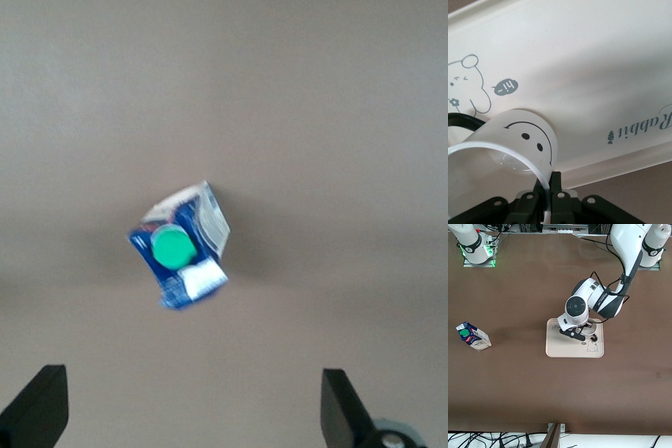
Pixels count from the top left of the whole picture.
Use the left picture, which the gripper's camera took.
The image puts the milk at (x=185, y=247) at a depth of 377 mm.
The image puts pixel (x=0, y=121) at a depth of 535 mm.
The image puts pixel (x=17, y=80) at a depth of 524 mm.
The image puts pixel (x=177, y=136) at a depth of 530 mm.
